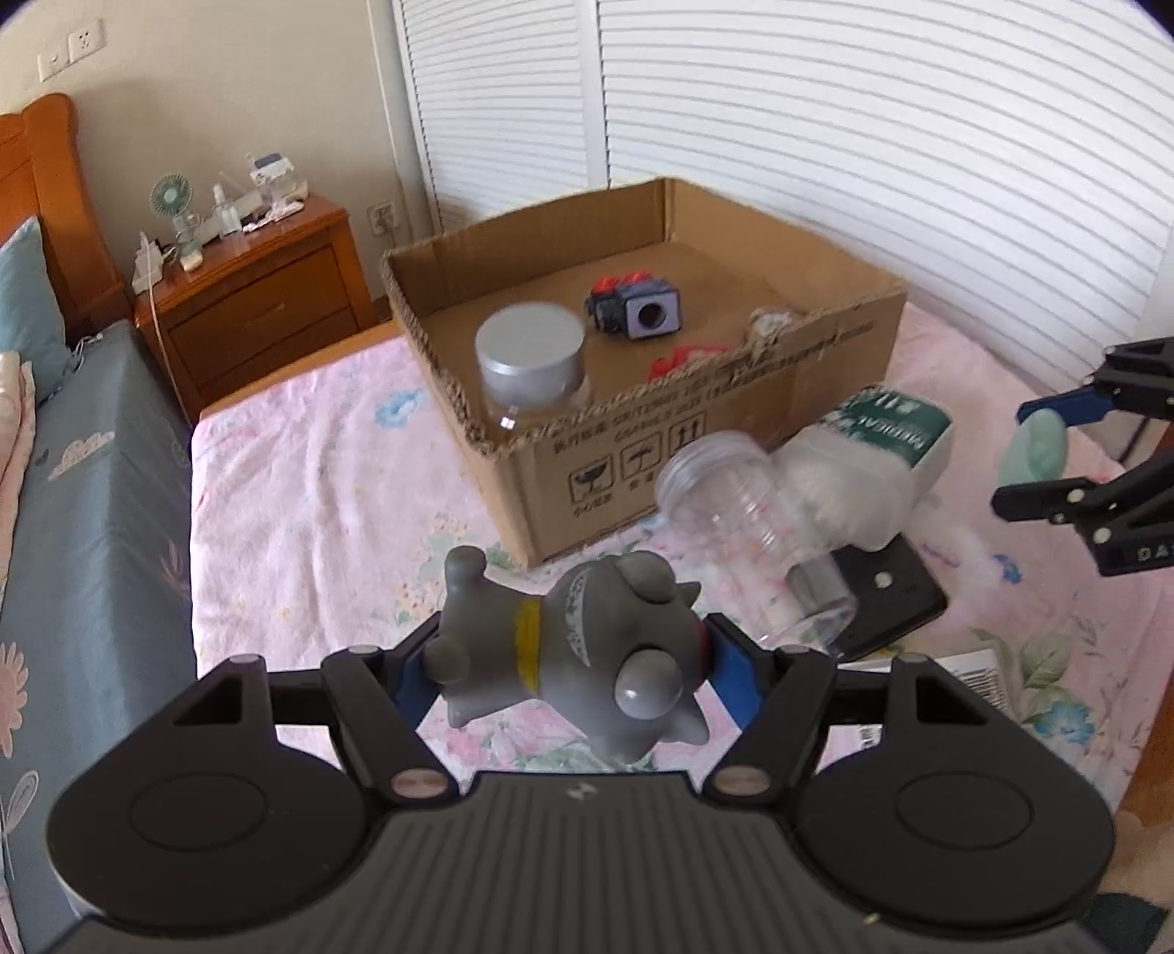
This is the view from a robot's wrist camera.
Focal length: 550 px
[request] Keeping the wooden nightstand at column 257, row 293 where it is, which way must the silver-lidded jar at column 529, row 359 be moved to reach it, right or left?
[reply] left
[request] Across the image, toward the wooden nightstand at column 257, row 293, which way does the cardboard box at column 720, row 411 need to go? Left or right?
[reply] left
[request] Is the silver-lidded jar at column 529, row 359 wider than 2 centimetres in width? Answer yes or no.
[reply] yes
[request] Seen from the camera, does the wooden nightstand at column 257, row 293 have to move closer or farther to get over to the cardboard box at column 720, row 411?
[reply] closer
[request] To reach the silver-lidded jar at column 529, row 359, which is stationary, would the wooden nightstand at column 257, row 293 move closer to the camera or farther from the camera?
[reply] closer
